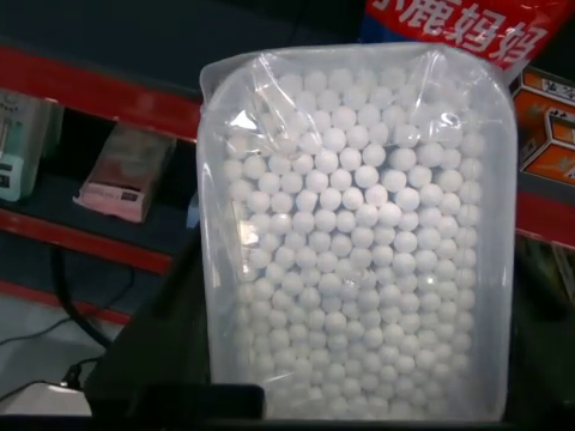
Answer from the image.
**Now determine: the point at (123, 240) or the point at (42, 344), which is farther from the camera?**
The point at (42, 344) is the farther one.

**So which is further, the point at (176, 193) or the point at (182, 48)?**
The point at (176, 193), by depth.

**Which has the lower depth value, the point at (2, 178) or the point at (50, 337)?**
The point at (2, 178), by the look of it.

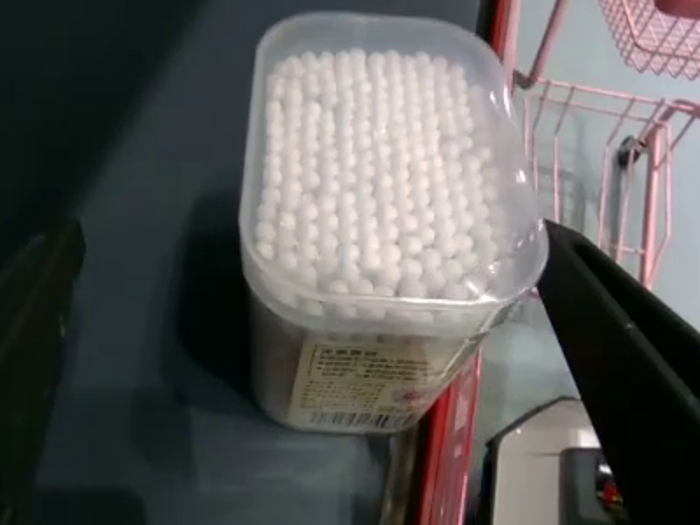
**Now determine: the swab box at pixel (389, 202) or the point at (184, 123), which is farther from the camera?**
The point at (184, 123) is the farther one.

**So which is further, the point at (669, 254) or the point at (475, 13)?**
The point at (669, 254), by depth.

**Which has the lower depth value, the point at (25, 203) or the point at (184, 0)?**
The point at (25, 203), by the look of it.

